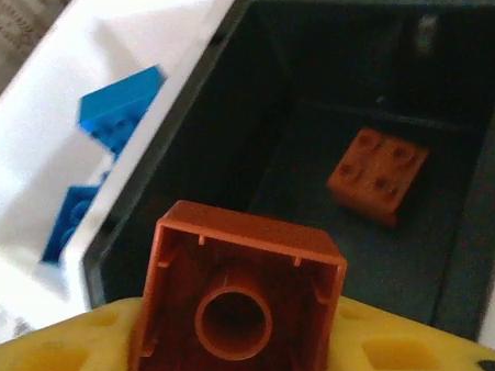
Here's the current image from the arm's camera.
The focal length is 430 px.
Query: Which vertical edge of the picture, left or right, is furthest from the orange-brown lego located at x=371, y=181?
Result: left
Query: If a divider is placed between the small blue plastic brick located at x=78, y=199 and the orange-brown lego located at x=371, y=181, on which side of it in the image does the orange-brown lego located at x=371, y=181 end up, left or right?
Result: right
Query: If a tool sits on the right side of the small blue plastic brick located at x=78, y=199 in the camera's view and pushes it sideways, will the small blue plastic brick located at x=78, y=199 move away from the gripper?
Result: yes
Query: If we cropped this photo down to only its right half, would the part of the black container located at x=437, y=67 still be in it?
Result: yes
